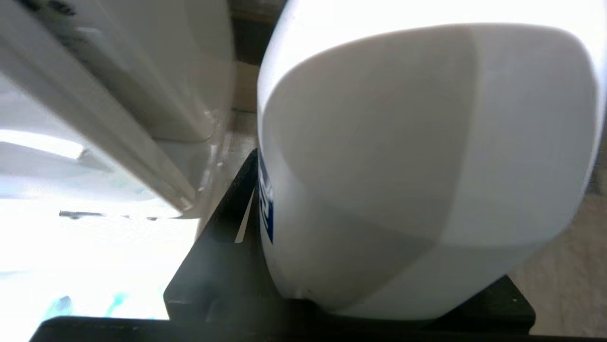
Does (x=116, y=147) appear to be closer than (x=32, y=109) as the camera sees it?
No

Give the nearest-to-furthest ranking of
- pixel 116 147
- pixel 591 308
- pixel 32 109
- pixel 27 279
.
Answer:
pixel 32 109
pixel 116 147
pixel 27 279
pixel 591 308

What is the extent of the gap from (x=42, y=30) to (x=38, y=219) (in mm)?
297

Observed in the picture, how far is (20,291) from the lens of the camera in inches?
12.20

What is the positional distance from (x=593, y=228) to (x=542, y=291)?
0.25 meters

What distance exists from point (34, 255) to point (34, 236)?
20mm

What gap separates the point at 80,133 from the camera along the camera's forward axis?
0.501 feet

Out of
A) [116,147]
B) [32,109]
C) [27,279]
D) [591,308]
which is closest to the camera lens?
[32,109]

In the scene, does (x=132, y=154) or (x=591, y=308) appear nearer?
(x=132, y=154)

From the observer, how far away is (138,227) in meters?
0.33

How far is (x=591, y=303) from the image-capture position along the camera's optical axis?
0.76 meters

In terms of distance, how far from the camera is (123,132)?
17.8 cm

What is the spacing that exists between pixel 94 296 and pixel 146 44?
28.0cm

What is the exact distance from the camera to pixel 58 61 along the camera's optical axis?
5.04 inches

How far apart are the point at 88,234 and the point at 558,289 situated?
0.99m

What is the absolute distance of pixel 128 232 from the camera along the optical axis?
328mm

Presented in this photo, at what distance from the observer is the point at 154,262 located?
0.33 m

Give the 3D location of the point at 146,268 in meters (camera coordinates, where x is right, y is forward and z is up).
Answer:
(-0.176, 0.324, -0.105)

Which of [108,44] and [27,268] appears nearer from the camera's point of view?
[108,44]

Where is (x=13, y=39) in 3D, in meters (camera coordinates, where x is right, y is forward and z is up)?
(-0.109, 0.110, 0.048)

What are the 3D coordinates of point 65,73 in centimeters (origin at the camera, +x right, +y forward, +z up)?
(-10.8, 13.2, 4.3)

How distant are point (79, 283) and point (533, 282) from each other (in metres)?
0.93

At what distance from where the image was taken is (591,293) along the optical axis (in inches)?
30.09
